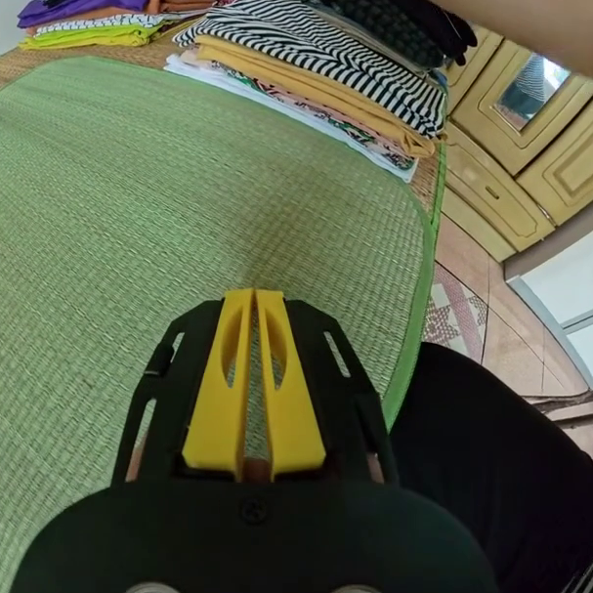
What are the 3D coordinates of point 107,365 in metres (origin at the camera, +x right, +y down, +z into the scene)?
(-0.106, 0.040, 0.130)

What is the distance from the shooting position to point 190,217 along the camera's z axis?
0.18 meters

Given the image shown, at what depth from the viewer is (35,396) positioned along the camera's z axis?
10.7 cm

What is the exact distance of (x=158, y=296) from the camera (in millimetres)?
154

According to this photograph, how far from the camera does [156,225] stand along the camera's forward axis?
0.17m

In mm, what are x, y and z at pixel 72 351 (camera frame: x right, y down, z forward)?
(-131, 32, 125)

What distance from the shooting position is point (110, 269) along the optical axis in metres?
0.15

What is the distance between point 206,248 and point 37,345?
129 millimetres

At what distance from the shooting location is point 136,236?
0.540 feet

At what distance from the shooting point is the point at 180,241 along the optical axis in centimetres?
17.2

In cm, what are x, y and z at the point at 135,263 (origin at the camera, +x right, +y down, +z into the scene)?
(-10.3, -2.2, 15.7)

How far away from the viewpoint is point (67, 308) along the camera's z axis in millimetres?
133

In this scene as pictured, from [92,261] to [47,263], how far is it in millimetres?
37

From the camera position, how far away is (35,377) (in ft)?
0.36

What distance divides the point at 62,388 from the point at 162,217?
0.433ft
